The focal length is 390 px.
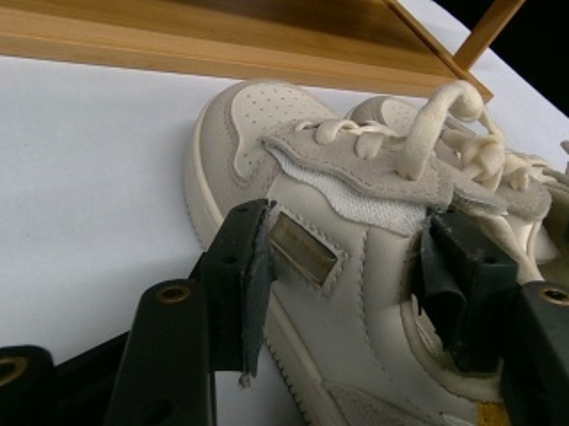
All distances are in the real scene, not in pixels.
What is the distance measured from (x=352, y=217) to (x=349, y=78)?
0.196 meters

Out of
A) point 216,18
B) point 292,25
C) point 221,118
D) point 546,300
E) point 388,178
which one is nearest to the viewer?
point 546,300

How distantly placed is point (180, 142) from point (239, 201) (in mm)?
76

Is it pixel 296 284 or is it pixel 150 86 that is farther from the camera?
pixel 150 86

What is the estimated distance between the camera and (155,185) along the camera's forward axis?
5.98 inches

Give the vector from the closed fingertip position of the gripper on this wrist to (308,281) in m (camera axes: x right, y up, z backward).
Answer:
(-0.011, -0.008, 0.022)

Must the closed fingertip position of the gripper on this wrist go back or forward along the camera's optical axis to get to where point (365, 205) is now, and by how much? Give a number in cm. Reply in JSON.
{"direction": "back", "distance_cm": 2.6}

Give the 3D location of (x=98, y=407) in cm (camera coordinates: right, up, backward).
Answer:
(-3.0, -3.2, -6.4)

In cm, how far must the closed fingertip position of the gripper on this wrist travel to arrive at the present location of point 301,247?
2.5

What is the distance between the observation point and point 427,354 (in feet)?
0.248

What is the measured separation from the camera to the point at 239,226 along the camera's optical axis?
0.086 m

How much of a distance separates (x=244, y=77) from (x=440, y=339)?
18.6 cm

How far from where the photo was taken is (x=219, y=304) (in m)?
0.073

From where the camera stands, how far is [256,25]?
10.21 inches

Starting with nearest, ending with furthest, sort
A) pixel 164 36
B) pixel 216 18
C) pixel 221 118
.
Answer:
pixel 221 118 → pixel 164 36 → pixel 216 18

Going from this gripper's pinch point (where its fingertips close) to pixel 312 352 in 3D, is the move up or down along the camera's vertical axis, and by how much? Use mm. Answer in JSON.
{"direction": "down", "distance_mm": 27}

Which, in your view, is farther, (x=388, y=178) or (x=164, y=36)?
(x=164, y=36)

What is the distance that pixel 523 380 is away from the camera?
63 mm

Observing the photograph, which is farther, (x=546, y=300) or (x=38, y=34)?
(x=38, y=34)

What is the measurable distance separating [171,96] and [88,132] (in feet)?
0.152

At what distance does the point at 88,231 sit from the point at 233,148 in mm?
56

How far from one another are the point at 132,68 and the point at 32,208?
0.305 ft

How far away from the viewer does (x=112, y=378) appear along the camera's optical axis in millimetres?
68

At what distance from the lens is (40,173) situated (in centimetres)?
13.7

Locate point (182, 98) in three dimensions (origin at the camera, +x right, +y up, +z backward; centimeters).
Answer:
(-4.9, 5.6, -19.1)

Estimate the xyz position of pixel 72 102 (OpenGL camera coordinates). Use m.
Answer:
(-0.087, 0.046, -0.163)

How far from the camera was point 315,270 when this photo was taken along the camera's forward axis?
0.089 m
